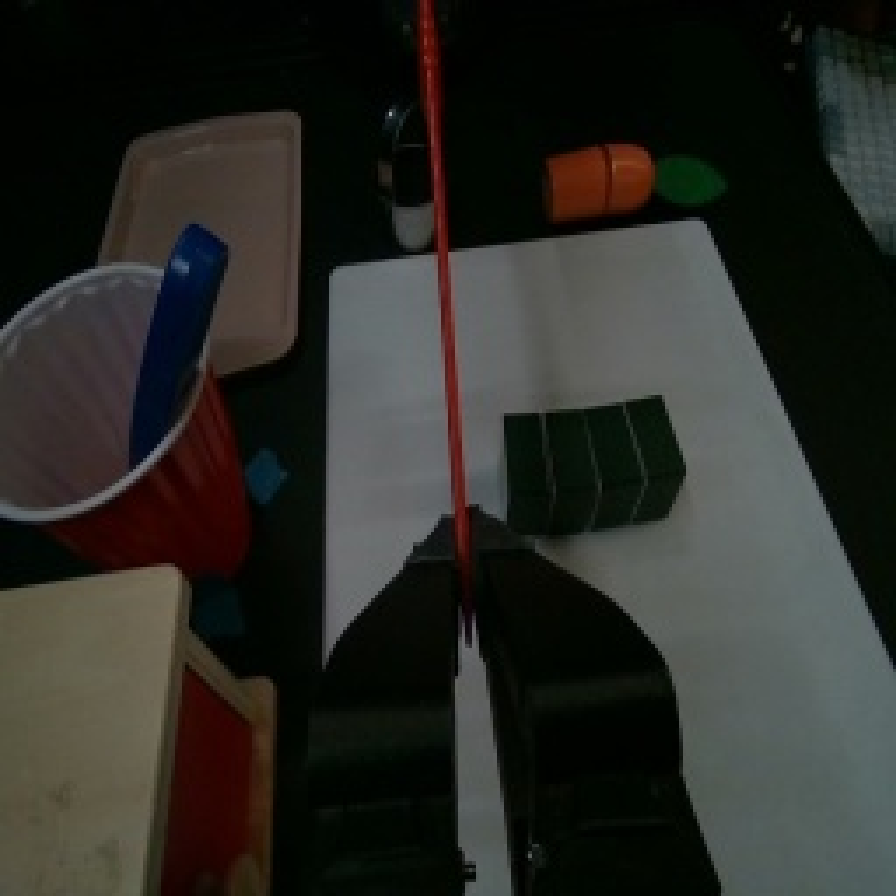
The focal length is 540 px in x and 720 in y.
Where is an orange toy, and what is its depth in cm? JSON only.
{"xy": [603, 173], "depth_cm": 37.4}
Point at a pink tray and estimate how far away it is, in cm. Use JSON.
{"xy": [197, 194], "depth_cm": 43.1}
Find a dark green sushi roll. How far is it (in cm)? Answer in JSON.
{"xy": [589, 467], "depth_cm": 26.4}
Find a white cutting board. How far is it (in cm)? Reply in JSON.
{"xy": [698, 355], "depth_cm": 33.7}
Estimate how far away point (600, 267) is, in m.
0.37
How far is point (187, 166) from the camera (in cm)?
44.7
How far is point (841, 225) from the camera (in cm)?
37.9
